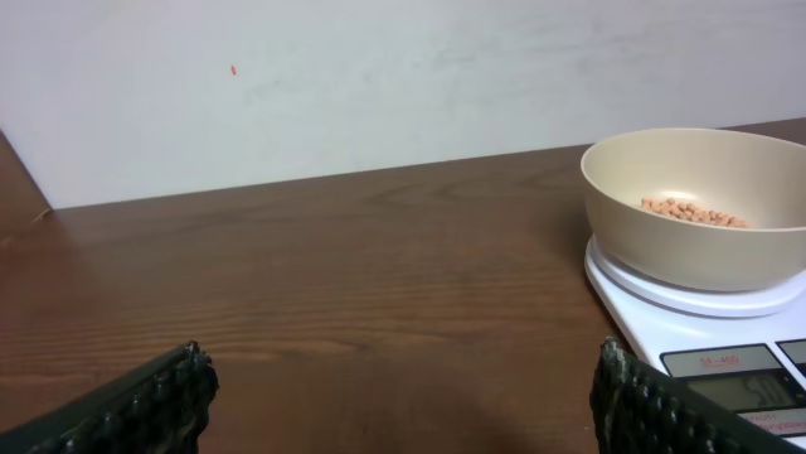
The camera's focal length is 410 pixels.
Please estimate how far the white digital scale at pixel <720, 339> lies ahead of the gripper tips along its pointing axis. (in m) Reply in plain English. Along the tool axis, the white digital scale at pixel <720, 339> sits beyond the tool tip by 0.130 metres.
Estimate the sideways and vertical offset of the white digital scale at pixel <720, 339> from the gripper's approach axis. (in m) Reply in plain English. The sideways and vertical offset from the gripper's axis to the white digital scale at pixel <720, 339> is 0.201 metres to the right and 0.105 metres down.
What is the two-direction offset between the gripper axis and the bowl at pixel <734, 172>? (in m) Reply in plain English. In gripper coordinates, pointing the fingers straight at the bowl at pixel <734, 172> calls for a shift of 0.271 metres to the right and 0.033 metres down.
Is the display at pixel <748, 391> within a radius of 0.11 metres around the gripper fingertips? nope
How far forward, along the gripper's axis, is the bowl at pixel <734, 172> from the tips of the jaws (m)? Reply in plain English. Along the tool axis, the bowl at pixel <734, 172> sits beyond the tool tip by 0.250 metres.
